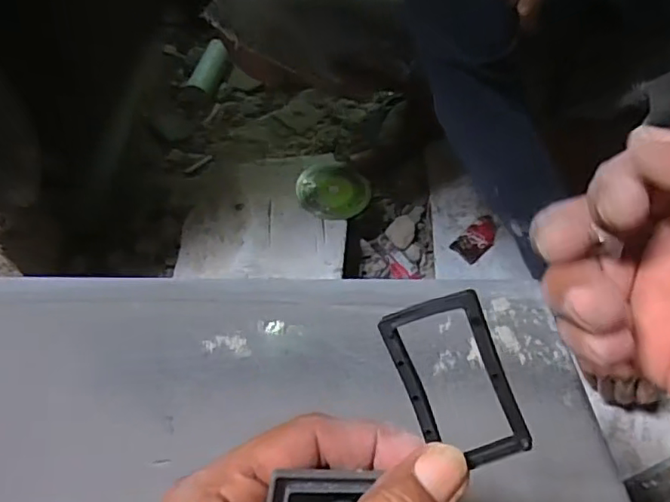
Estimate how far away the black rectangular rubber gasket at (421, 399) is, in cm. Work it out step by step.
Edge pixels: (426, 300), (488, 464)
Real span ≈ 6.0 cm
Span in pixels = √((488 - 426)² + (464 - 300)²) = 175 px
Focal length ≈ 590 px
Distance = focal length × real span / span in pixels = 590 × 6.0 / 175 = 20.2 cm
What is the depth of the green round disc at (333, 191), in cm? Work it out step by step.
Edge pixels: (295, 189), (371, 189)
Real span ≈ 11.0 cm
Span in pixels = 371 - 295 = 76 px
Distance = focal length × real span / span in pixels = 590 × 11.0 / 76 = 85.4 cm
